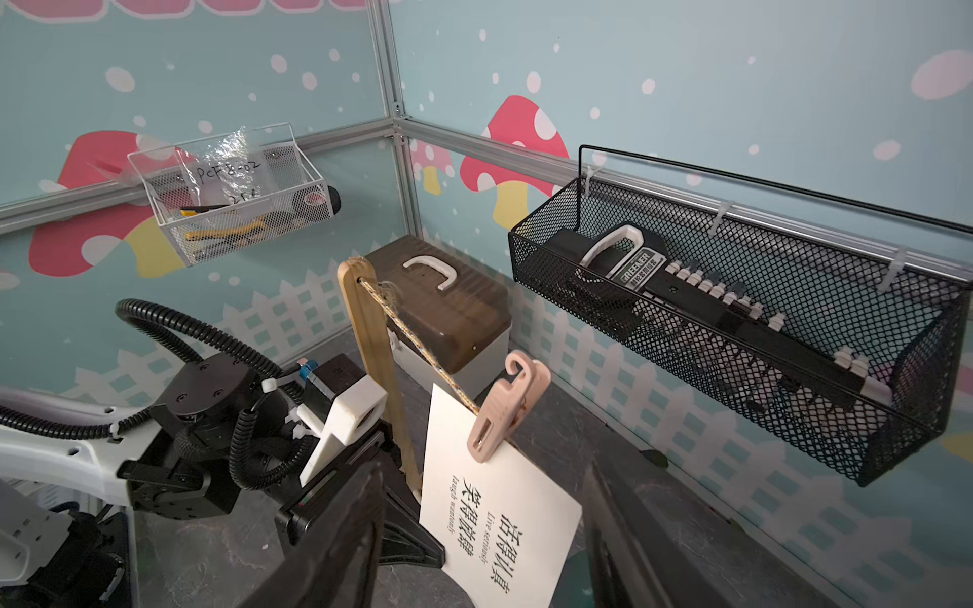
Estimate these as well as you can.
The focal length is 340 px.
Prompt: fingertips to the wooden post, forward component along the gripper's axis only? Report lengths in metres. Round it.
Response: About 0.19 m.

Prompt: fingertips to the pink clothespin at pixel (498, 408), forward component along the gripper's axis only? Report lengths in metres. Round it.
Response: About 0.07 m.

Prompt: For this frame, decide whether the end effector is aligned with the pink clothespin at pixel (498, 408) to within 0.018 m.
Response: No.

